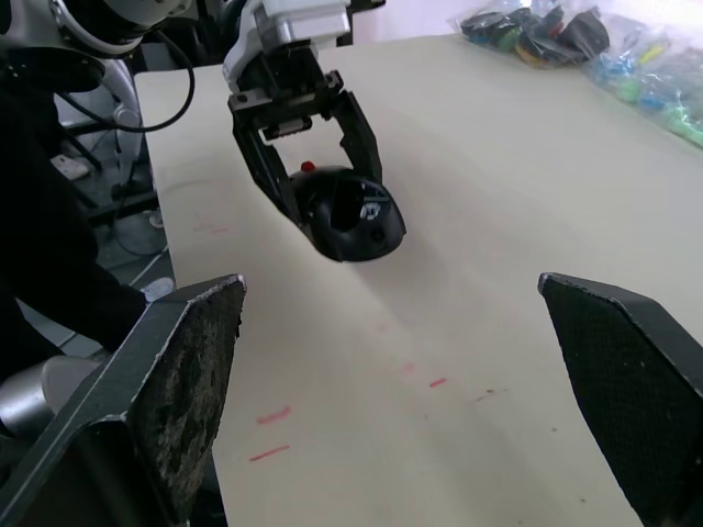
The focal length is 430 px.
Q: depth of point x=270, y=69
Report lengths in inches. Number only.
A: 9.9
Q: depth of point x=181, y=489
Report lengths in inches. Number only.
A: 2.6
Q: depth of point x=287, y=210
Report lengths in inches. Number only.
A: 10.3
Q: depth of point x=31, y=32
Report lengths in inches. Number only.
A: 12.3
Q: depth of point x=183, y=392
Report lengths in inches. Number only.
A: 2.7
Q: depth of point x=134, y=334
Report lengths in inches. Number only.
A: 2.6
Q: Would you say point x=163, y=169 lies more than 9.3 inches from where the camera is? (yes/no)
A: Yes
Q: distance from point x=163, y=169 to point x=287, y=210? Report lengths in inches. Number only.
A: 10.9
